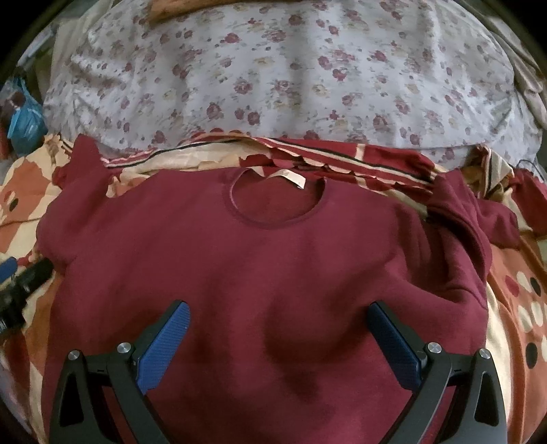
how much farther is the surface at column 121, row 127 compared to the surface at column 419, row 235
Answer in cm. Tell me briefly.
By about 12.5 centimetres.
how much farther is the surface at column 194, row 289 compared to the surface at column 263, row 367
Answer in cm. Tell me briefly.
By about 3.9 centimetres.
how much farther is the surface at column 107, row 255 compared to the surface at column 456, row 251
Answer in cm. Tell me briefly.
By about 2.7 centimetres.
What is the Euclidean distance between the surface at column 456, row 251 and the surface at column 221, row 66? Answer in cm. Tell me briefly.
Just about 39.2 centimetres.
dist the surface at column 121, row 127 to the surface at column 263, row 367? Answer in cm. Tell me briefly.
Straight line: 45.9 centimetres.
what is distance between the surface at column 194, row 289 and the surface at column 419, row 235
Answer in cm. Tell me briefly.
Around 19.9 centimetres.
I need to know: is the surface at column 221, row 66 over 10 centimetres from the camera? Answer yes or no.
Yes.
